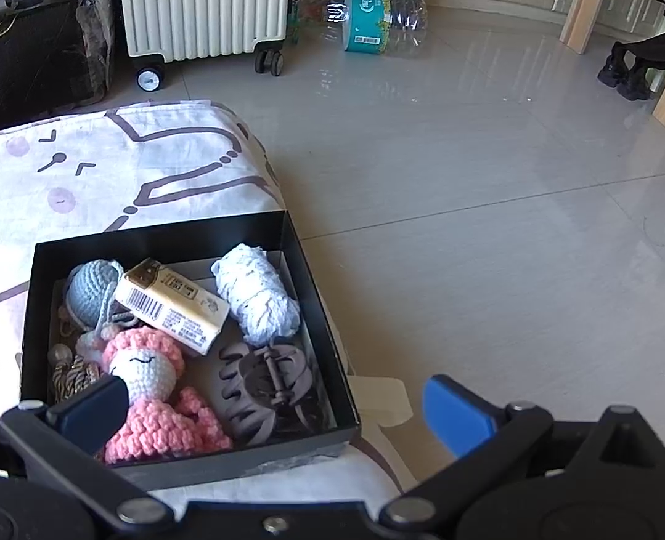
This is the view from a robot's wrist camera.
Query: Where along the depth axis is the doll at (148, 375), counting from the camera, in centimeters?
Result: ~26.4 centimeters.
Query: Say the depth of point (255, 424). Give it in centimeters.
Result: ~27.0 centimeters.
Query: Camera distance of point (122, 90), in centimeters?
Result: ~85.4 centimeters.
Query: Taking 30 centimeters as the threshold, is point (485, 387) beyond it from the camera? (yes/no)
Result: Yes.
